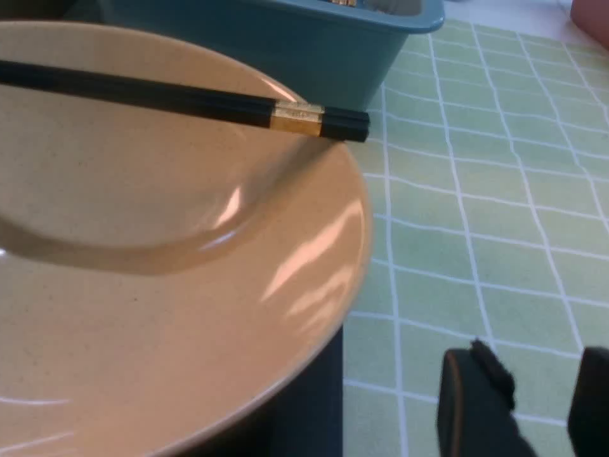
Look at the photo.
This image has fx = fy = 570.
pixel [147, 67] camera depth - 26 centimetres
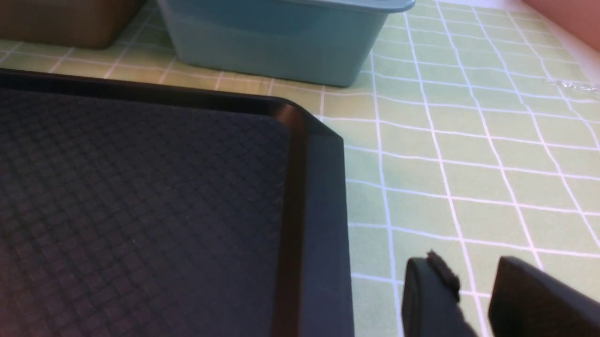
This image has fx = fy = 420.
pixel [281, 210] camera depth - 27 centimetres
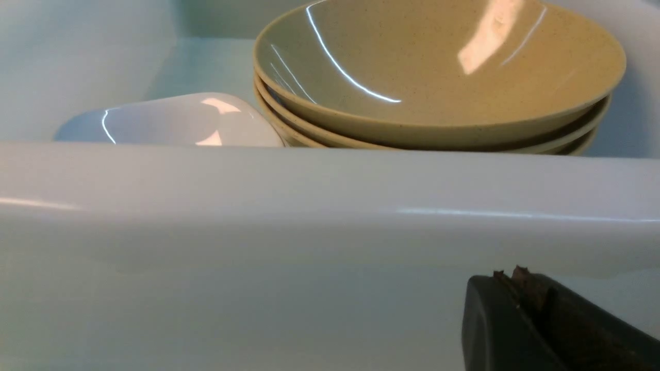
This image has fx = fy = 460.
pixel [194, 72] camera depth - 51 centimetres
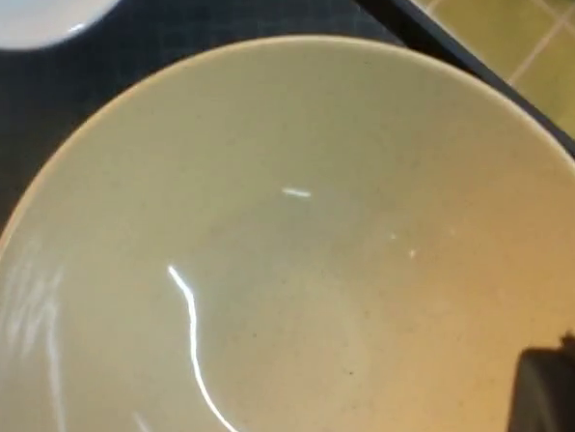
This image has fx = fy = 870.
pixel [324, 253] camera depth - 35 centimetres
